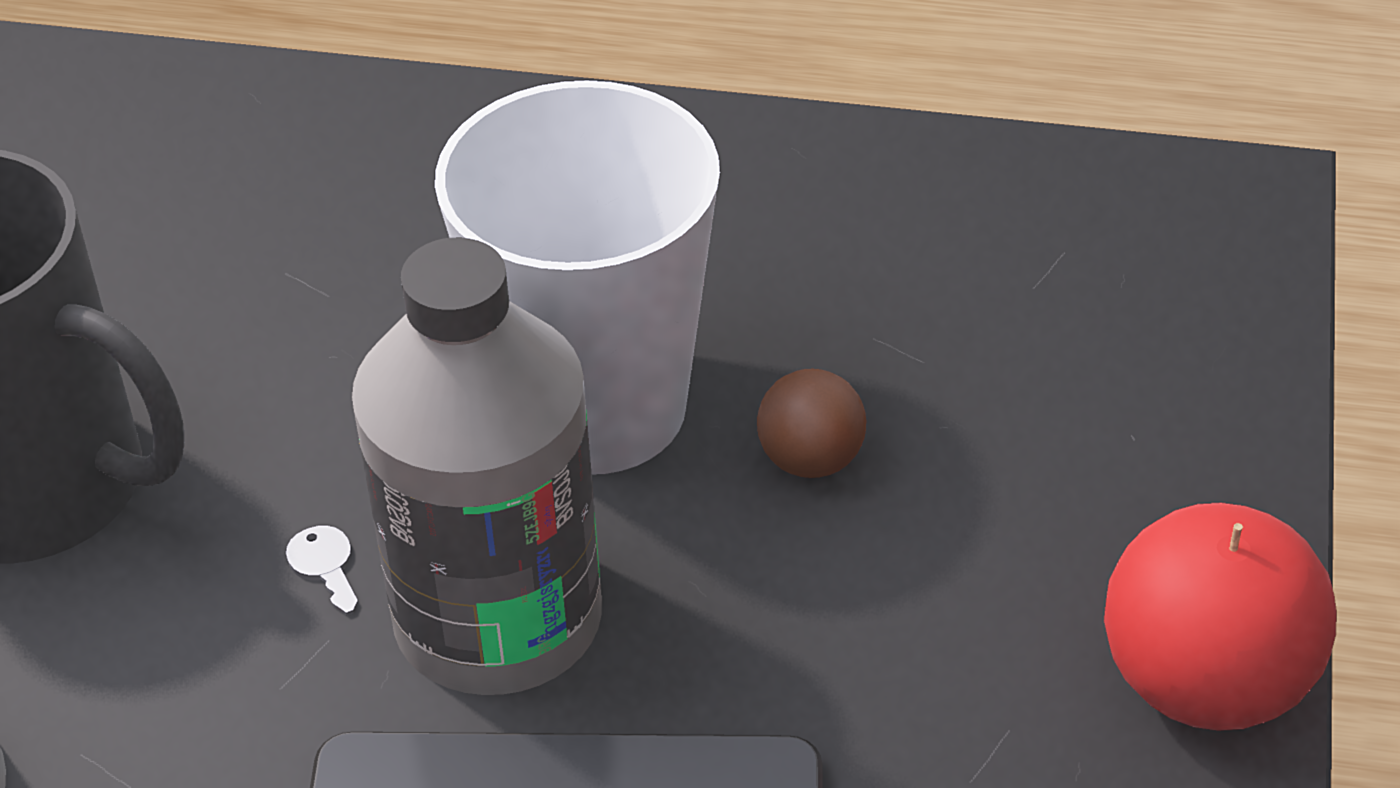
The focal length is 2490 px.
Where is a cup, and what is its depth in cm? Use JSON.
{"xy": [591, 206], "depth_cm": 86.4}
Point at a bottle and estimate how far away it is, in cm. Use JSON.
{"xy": [479, 478], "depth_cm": 72.2}
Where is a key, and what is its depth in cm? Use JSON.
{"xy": [324, 563], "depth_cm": 83.3}
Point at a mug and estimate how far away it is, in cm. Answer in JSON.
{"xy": [66, 380], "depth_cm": 80.0}
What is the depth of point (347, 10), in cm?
204.8
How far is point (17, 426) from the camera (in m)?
0.80
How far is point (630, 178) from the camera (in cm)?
85.3
